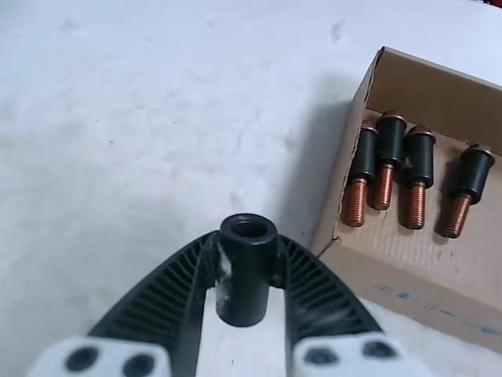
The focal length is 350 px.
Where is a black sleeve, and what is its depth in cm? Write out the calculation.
Pixel: (247, 272)
Opposite edges: (241, 327), (251, 214)
Size in pixels = sqrt((251 - 241)**2 + (327 - 214)**2) = 113 px
True size ~ 4.1 cm
Depth = focal length * true size / size in pixels = 350 * 4.1 / 113 = 12.7 cm
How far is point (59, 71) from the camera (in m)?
0.25
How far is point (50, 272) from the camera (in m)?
0.18
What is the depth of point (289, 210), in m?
0.22
